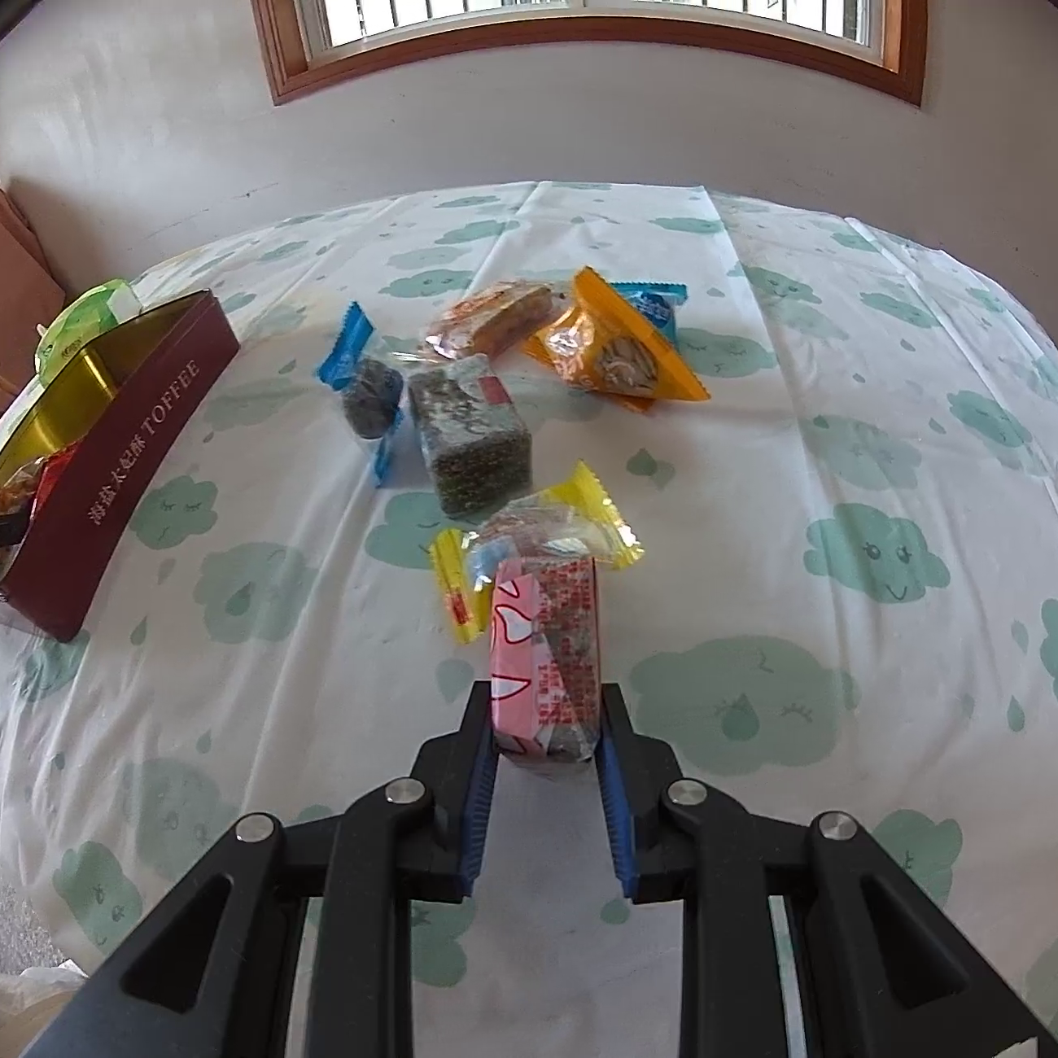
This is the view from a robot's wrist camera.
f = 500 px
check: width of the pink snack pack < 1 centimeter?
No.
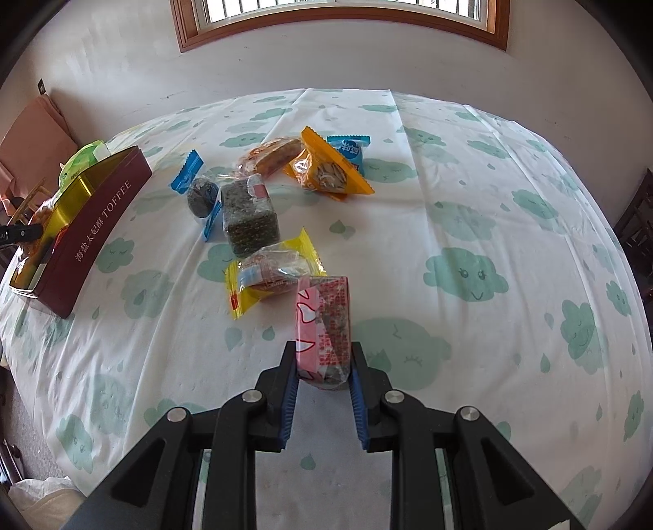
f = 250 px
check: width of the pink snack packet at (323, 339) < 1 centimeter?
No.
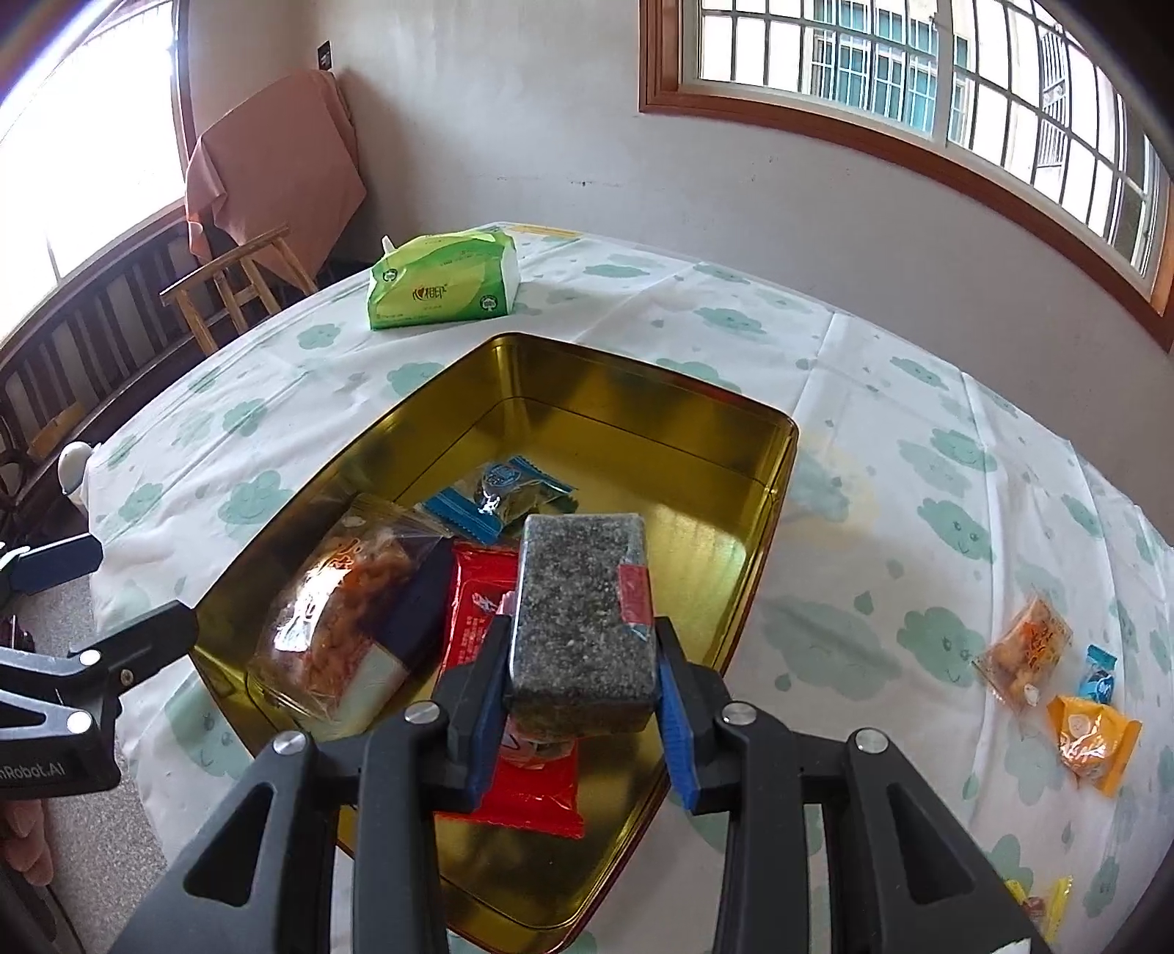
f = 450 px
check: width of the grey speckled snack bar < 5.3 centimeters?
Yes.
